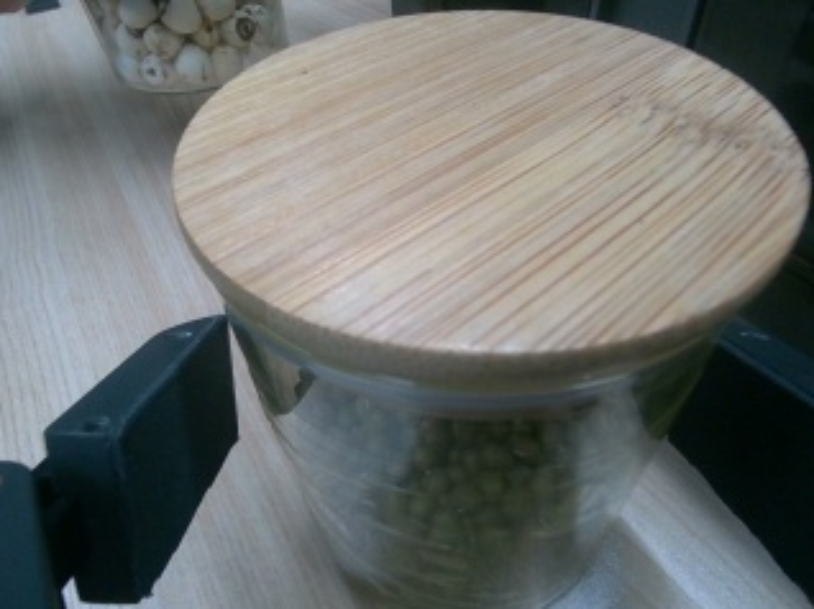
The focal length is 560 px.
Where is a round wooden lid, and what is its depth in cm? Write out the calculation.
Location: (492, 190)
Endpoints: (177, 200), (807, 200)
Span in pixels = 807 − 177 = 630 px
Real span ≈ 8.1 cm
Distance = focal length × real span ÷ span in pixels = 560 × 8.1 ÷ 630 = 7.2 cm
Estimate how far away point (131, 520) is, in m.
0.068
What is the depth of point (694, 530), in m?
0.150
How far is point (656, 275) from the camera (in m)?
0.061
